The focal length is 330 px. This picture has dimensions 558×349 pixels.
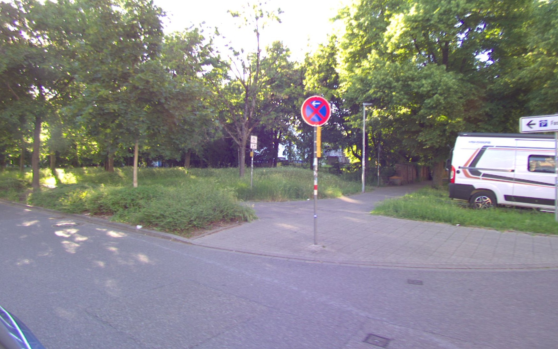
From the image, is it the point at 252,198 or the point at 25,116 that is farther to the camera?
the point at 25,116

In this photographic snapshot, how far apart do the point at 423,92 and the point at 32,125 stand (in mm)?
17505

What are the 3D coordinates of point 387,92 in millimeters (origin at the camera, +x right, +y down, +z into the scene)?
(5449, -4015, 16507)

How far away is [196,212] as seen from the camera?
26.2 feet

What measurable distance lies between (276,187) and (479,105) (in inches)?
450

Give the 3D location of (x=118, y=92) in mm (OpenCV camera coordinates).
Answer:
(-5549, -2754, 11445)

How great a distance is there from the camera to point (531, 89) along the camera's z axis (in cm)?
1645

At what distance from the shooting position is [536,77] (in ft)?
44.6

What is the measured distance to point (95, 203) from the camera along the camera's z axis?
10.4 meters

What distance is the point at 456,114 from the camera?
16.5m

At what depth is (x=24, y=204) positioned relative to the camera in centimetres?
1387

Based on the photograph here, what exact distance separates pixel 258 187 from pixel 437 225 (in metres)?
7.61

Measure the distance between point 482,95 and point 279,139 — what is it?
28.9 metres

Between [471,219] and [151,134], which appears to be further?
[151,134]

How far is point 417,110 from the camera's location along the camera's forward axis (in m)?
17.9

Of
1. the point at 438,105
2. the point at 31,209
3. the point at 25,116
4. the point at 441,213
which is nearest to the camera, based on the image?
the point at 441,213

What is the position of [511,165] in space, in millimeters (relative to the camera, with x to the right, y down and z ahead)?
(7278, -273, 10348)

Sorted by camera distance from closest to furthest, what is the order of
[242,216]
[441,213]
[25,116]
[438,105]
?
1. [242,216]
2. [441,213]
3. [438,105]
4. [25,116]

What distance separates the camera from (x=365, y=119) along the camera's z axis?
69.1 ft

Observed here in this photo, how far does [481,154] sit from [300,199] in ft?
22.7

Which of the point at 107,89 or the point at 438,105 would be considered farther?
the point at 438,105

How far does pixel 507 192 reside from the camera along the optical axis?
10.4 metres

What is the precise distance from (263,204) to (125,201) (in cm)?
540
